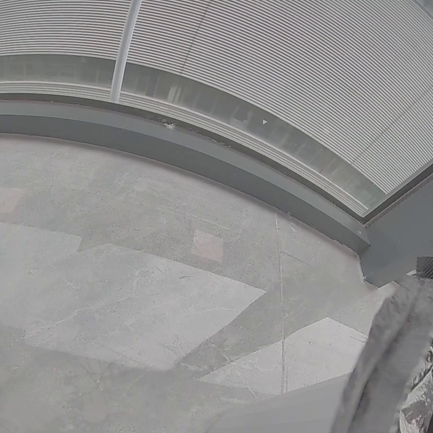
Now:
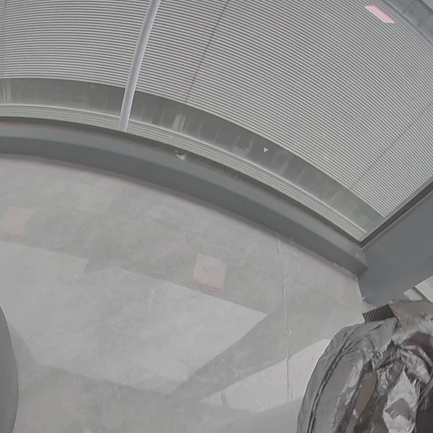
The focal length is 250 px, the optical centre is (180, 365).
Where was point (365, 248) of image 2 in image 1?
[367, 225]
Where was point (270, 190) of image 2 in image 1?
[266, 162]
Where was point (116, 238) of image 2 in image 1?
[95, 216]
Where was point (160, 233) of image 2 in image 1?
[143, 209]
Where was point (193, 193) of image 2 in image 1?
[181, 165]
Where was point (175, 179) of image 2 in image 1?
[161, 151]
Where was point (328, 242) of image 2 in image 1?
[329, 218]
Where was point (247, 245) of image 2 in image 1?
[240, 220]
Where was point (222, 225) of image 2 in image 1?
[212, 199]
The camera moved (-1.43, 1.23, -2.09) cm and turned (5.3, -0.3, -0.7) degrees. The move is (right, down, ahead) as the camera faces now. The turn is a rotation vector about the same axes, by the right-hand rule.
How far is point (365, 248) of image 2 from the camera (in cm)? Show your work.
Same point in image 1: (367, 225)
Lens distortion: too large to triangulate
Depth ≈ 43.8 cm
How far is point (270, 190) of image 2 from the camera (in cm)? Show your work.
Same point in image 1: (266, 162)
Lens distortion: too large to triangulate
Depth ≈ 39.8 cm
